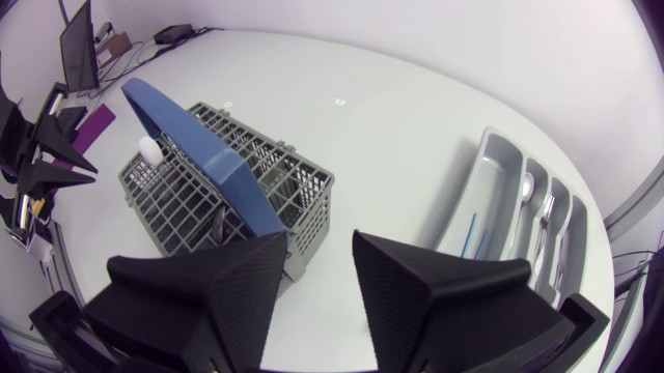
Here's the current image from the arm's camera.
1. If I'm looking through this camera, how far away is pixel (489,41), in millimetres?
Its depth is about 389 mm.
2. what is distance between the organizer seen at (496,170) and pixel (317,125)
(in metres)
About 0.333 m apart.
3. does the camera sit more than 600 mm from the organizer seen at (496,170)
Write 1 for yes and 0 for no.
0
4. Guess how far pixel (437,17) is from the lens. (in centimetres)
Maybe 42.4 cm.
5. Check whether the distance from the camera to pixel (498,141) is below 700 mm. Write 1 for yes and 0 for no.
1
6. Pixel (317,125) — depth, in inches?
The depth is 16.0 in.
